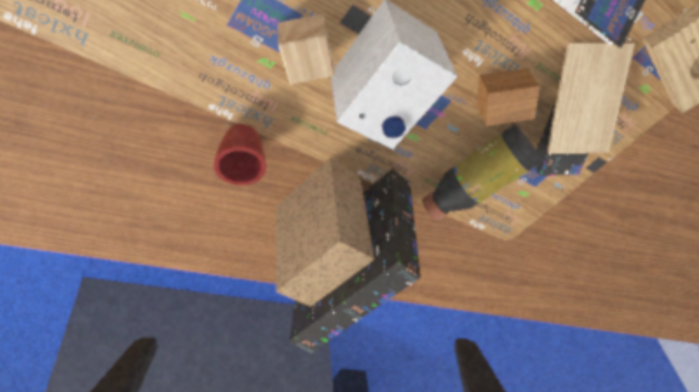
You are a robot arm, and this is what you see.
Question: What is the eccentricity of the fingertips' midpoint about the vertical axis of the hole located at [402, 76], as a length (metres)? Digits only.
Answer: 0.139

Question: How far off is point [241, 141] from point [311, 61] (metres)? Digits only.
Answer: 0.104

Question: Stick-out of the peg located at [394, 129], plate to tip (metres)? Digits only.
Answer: 0.006

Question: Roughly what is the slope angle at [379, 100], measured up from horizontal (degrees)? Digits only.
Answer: 0

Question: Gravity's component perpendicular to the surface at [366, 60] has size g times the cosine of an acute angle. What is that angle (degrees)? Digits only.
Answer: 90

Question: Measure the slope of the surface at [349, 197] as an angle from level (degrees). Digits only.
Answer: 90

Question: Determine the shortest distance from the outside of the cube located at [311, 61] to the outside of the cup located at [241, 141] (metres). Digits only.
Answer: 0.073

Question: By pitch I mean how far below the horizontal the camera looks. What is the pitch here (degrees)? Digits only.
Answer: 45

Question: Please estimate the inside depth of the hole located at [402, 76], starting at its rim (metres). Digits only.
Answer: 0.004

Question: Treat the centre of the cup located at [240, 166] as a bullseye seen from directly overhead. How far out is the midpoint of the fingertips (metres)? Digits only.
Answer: 0.228

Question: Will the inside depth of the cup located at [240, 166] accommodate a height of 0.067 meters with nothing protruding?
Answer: No

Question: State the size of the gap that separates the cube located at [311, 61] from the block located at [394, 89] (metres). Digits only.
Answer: 0.011

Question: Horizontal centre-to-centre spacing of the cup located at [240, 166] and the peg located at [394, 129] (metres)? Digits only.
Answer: 0.148

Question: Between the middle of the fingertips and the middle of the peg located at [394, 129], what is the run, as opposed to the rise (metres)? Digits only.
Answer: 0.177

